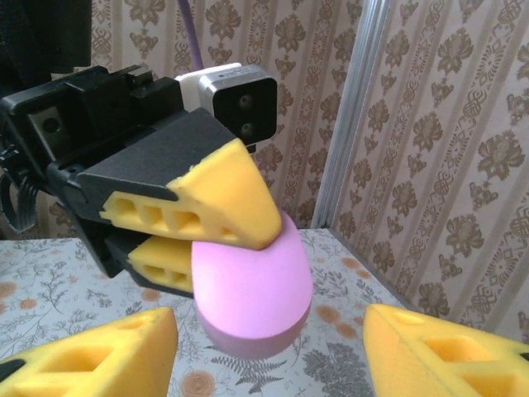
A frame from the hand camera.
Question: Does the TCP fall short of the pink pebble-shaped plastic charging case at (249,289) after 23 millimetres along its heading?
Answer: No

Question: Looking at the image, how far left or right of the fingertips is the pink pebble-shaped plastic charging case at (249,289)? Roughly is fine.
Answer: Left 7 millimetres

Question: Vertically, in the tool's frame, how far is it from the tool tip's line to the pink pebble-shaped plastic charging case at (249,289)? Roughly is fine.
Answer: Up 2 millimetres

